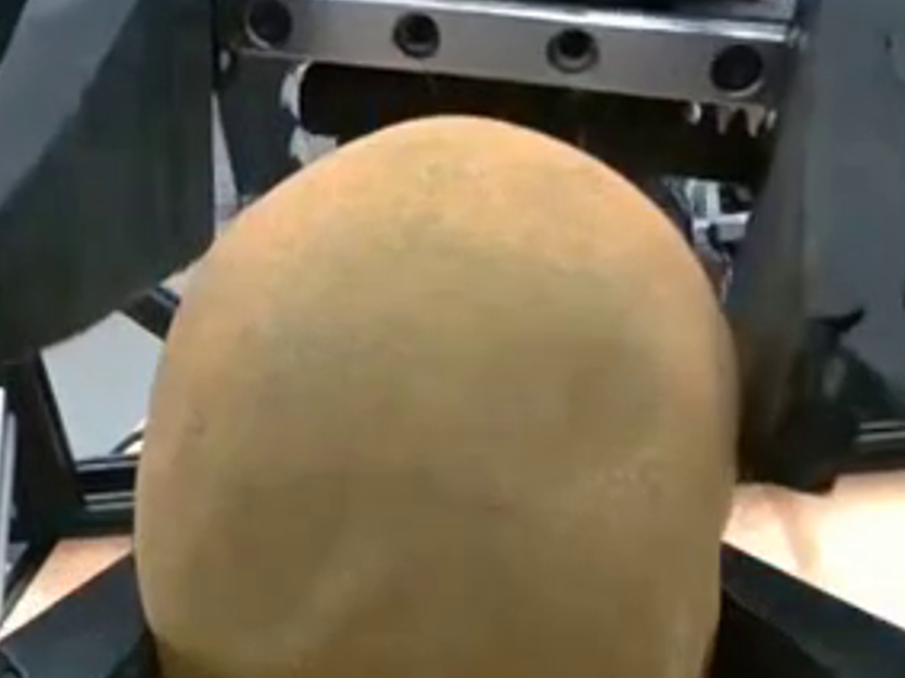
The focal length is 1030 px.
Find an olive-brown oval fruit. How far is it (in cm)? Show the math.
Position in the image: (442, 455)
Edges: (139, 473), (718, 578)
Span in pixels = √((718 - 139)² + (578 - 473)²) = 588 px
Real span ≈ 3.9 cm
Distance = focal length · real span / span in pixels = 1030 · 3.9 / 588 = 6.8 cm
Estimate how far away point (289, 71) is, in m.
0.146
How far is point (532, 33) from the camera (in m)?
0.128
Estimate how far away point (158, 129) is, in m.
0.114
